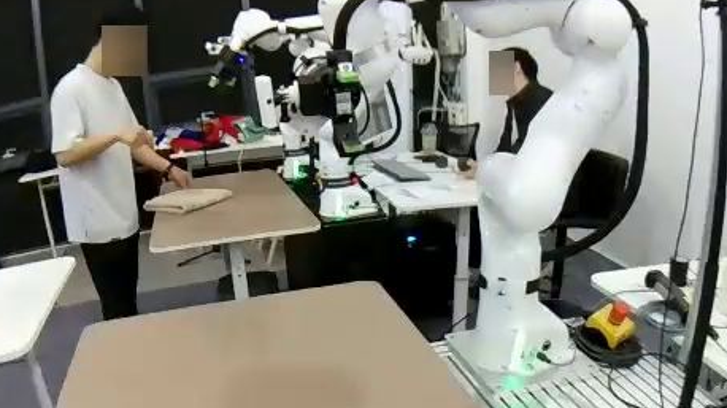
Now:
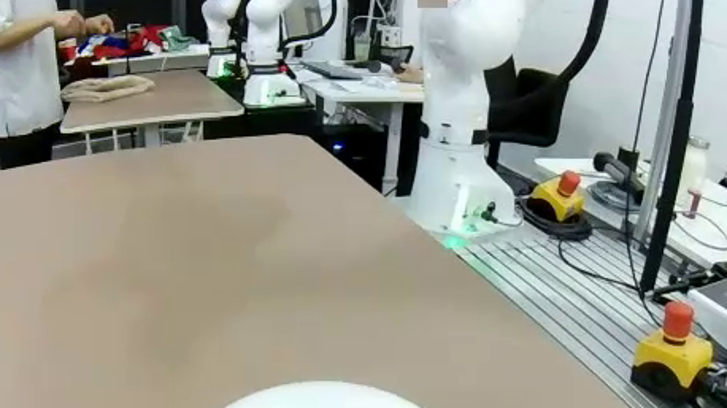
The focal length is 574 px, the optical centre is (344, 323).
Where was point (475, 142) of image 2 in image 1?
[529, 291]
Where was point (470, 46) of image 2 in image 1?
[519, 214]
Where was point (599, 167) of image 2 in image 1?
[650, 285]
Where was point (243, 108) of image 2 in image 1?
[320, 223]
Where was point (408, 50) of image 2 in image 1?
[475, 127]
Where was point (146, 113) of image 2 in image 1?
[228, 230]
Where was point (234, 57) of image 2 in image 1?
[307, 159]
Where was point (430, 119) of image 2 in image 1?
[488, 273]
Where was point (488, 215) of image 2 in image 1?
[542, 355]
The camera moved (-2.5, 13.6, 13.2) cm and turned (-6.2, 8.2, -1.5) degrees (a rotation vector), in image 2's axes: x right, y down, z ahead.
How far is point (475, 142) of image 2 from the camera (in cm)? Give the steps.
In image 1: (529, 291)
Lens distortion: too large to triangulate
Estimated depth ≈ 90.4 cm
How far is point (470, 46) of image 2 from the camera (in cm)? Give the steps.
In image 1: (519, 214)
Lens distortion: too large to triangulate
Estimated depth ≈ 75.1 cm
